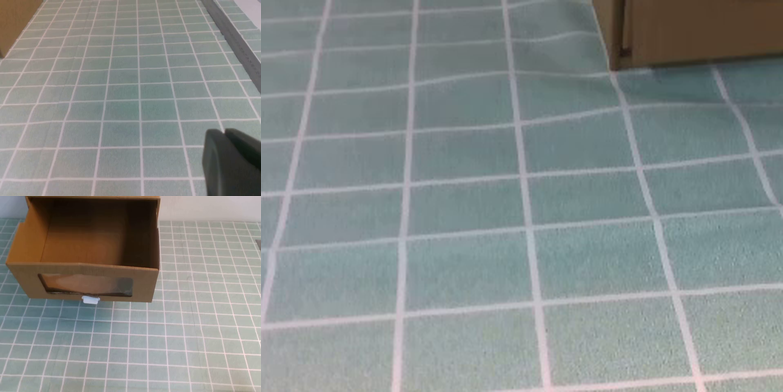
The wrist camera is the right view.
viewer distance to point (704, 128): 16in
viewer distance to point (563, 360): 12in
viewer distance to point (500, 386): 11in
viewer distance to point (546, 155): 15in
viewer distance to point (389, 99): 17in
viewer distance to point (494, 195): 14in
